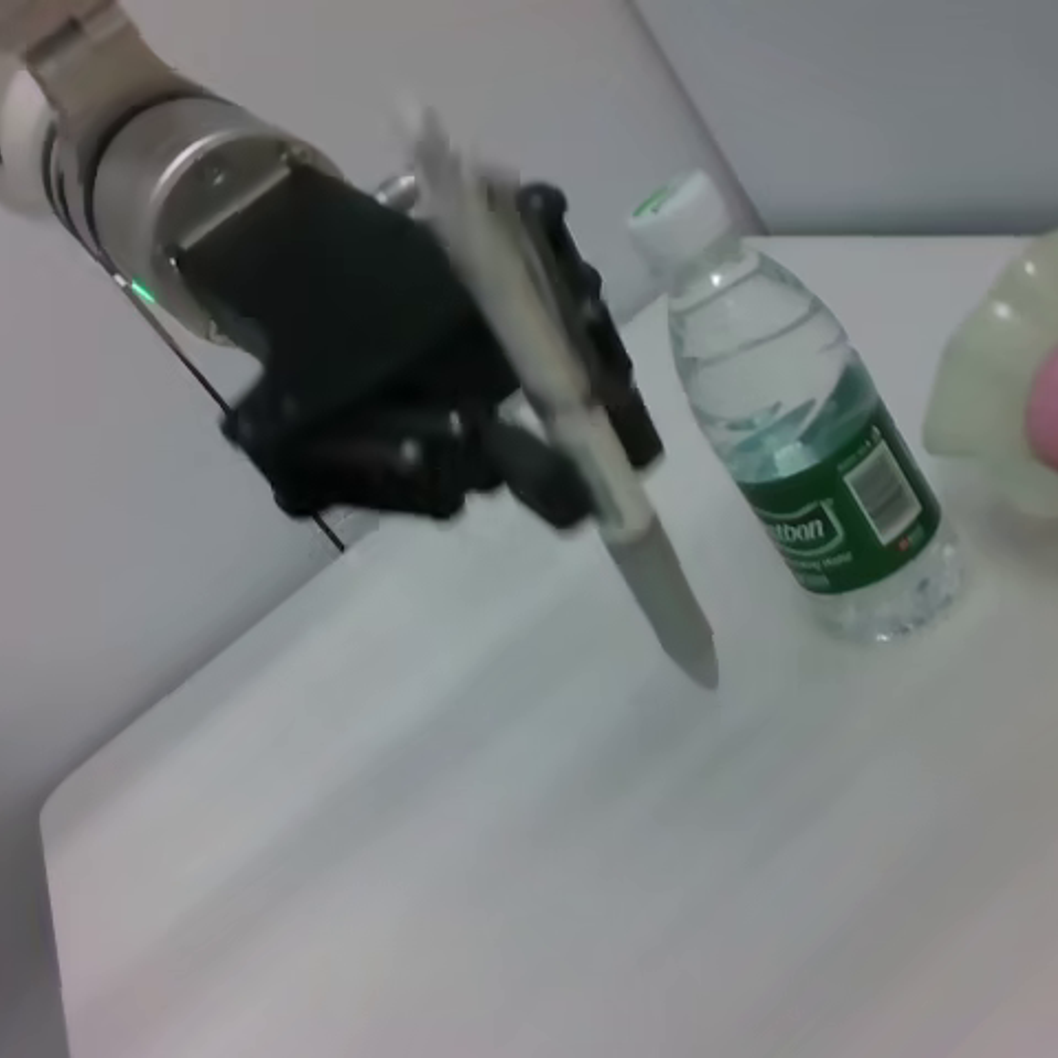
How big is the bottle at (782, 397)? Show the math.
Actual size ≈ 18.1 cm
Opposite edges: (662, 191), (917, 627)
Size in the image = √((917 - 662)² + (627 - 191)²) = 505 px
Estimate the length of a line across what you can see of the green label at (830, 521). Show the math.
Actual size ≈ 5.5 cm
Opposite edges: (780, 551), (917, 471)
Size in the image = √((917 - 780)² + (551 - 471)²) = 159 px
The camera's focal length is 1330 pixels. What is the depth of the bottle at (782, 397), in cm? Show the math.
Depth = focal length · actual size / size in the image = 1330 · 18.1 / 505 = 47.7 cm
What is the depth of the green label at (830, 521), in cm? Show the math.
Depth = focal length · actual size / size in the image = 1330 · 5.5 / 159 = 46.0 cm
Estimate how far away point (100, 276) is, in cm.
80.0
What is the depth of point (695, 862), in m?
0.45
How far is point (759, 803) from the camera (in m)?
0.46
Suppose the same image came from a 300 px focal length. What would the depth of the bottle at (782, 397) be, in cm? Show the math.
Depth = focal length · actual size / size in the image = 300 · 18.1 / 505 = 10.8 cm
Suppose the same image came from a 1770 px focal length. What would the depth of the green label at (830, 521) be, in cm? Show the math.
Depth = focal length · actual size / size in the image = 1770 · 5.5 / 159 = 61.2 cm
